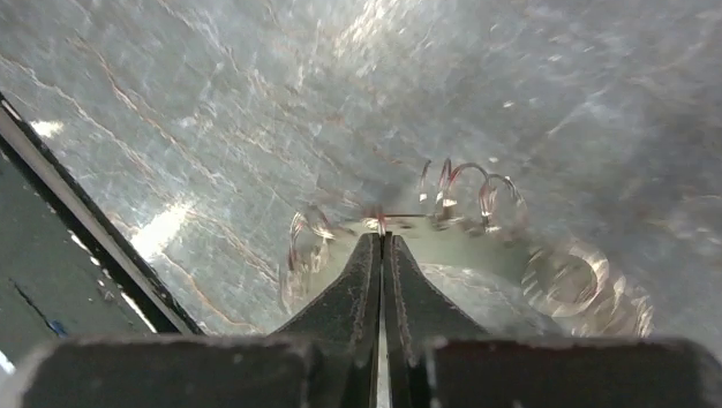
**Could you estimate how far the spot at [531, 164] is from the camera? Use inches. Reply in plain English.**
Looks like 8.7 inches.

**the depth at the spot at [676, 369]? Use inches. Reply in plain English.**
That's 1.3 inches.

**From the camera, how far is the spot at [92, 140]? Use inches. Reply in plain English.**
Estimated at 11.4 inches.

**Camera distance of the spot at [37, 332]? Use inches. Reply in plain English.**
Looks like 13.3 inches.

